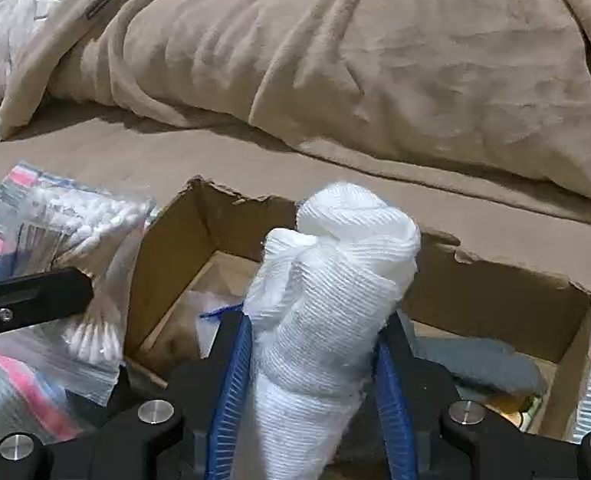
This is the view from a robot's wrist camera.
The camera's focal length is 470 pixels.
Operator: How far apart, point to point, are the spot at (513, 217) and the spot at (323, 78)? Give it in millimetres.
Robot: 200 mm
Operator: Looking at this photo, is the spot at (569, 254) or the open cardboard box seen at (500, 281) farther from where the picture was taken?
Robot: the spot at (569, 254)
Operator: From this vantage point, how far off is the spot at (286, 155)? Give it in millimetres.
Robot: 467 mm
